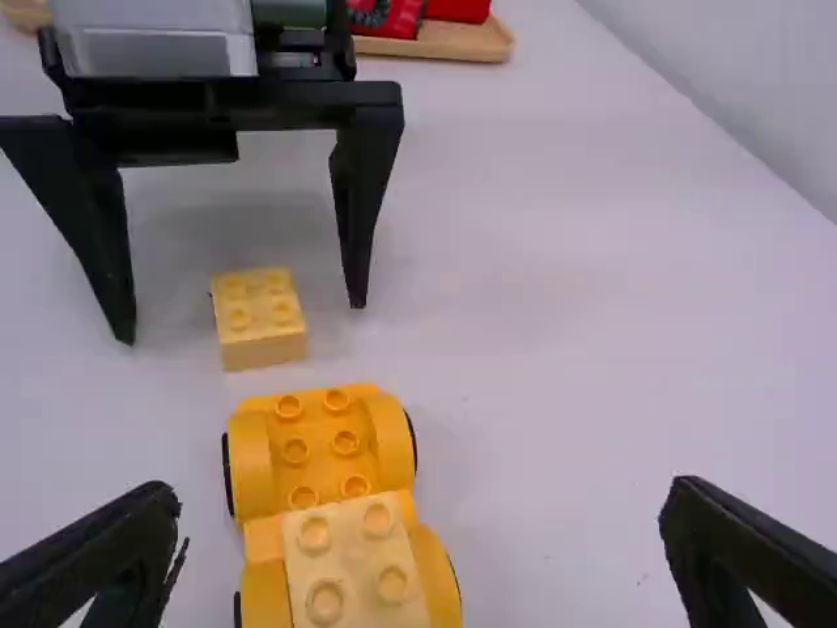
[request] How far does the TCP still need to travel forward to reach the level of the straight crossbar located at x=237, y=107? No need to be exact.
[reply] Measured along the approach axis, the fingertips are short of the straight crossbar located at x=237, y=107 by 5 in.
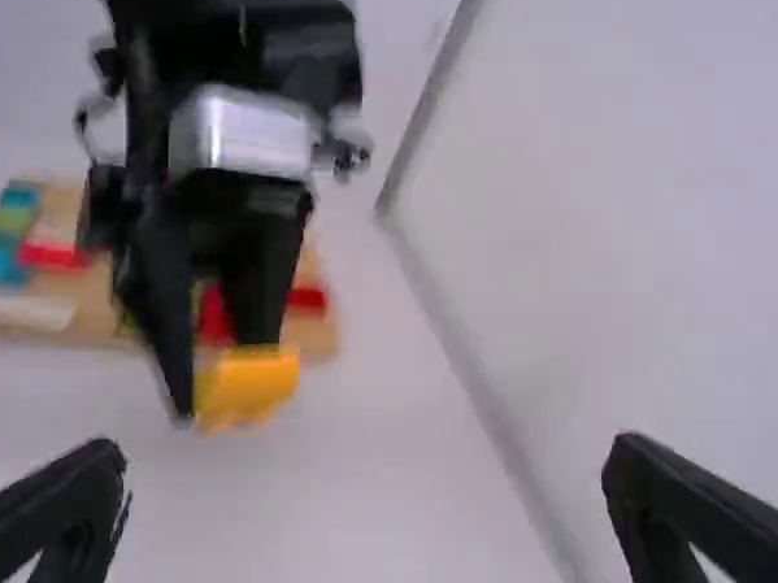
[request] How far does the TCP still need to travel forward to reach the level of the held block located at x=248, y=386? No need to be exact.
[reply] Measured along the approach axis, the fingertips are short of the held block located at x=248, y=386 by 3 in.
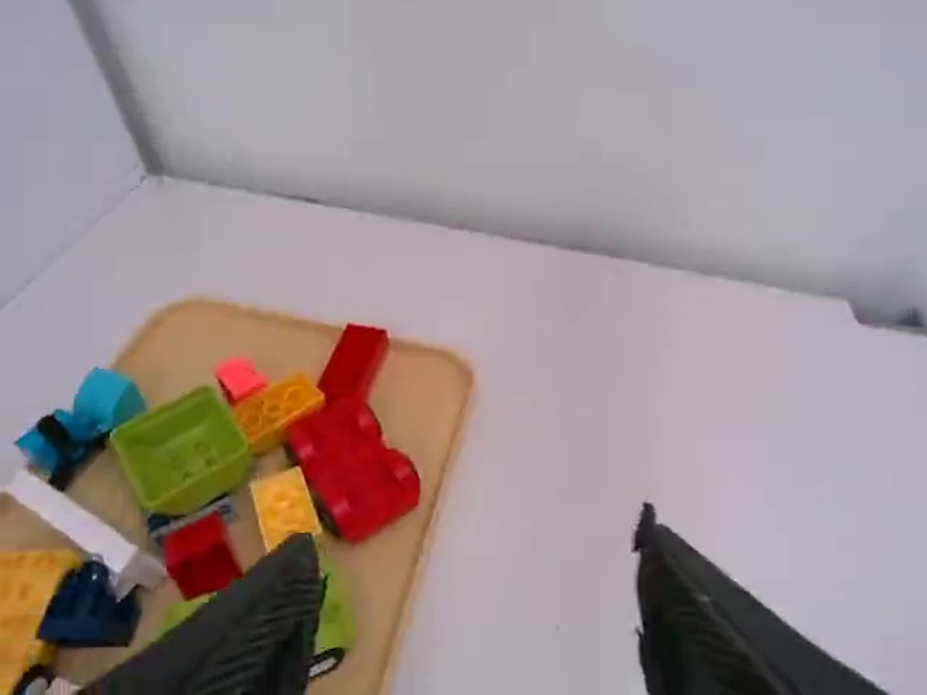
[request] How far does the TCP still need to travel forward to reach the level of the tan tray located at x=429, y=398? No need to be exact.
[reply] Measured along the approach axis, the fingertips are short of the tan tray located at x=429, y=398 by 12 in.
